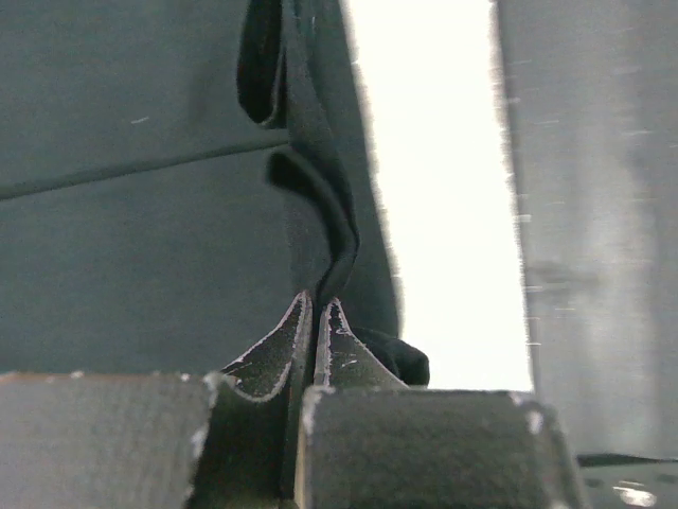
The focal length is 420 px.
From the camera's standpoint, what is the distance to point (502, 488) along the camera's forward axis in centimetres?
2.9

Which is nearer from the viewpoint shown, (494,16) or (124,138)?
(494,16)

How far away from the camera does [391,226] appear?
241 millimetres

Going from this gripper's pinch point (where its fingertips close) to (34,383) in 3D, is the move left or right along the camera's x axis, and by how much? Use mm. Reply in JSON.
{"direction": "left", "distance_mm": 19}

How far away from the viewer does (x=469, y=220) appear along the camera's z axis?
23.6cm

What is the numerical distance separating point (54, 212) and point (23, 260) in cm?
4.0

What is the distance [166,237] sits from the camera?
0.256 m

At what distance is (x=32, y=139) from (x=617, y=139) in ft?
1.126

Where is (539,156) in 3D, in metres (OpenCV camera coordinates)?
(0.111, -0.055, 0.226)

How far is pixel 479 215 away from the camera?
0.771 feet

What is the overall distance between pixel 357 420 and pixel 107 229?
272 mm

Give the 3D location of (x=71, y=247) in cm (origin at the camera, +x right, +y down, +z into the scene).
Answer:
(-17.1, -0.6, 26.4)

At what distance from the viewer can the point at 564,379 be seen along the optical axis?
24.2 cm

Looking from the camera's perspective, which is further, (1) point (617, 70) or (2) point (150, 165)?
(2) point (150, 165)

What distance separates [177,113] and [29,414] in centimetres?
24.4

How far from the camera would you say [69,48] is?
246mm

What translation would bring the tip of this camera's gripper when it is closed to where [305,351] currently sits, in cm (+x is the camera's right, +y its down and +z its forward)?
(-0.1, 0.4, -5.4)

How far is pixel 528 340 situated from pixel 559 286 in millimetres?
36

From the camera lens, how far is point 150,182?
252mm

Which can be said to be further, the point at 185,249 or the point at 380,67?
the point at 185,249

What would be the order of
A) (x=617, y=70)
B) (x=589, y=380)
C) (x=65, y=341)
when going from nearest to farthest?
(x=617, y=70)
(x=589, y=380)
(x=65, y=341)

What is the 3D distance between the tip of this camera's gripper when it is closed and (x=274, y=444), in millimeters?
96

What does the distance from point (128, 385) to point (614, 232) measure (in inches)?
10.20

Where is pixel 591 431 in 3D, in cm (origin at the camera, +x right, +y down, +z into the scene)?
(15.2, 10.4, 24.5)

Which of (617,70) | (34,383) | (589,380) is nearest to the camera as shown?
(34,383)

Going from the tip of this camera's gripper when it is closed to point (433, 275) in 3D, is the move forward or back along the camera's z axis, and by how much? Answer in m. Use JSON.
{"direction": "forward", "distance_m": 0.093}

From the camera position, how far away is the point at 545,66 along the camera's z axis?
0.721 feet
